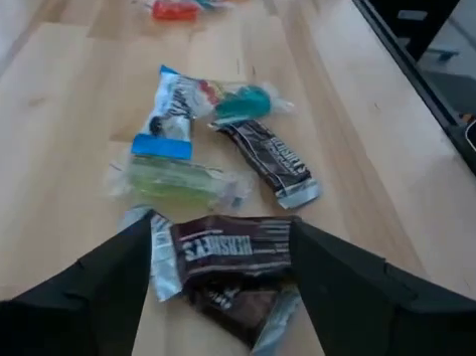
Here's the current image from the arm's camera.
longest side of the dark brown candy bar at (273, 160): 6 centimetres
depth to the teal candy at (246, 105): 22 centimetres
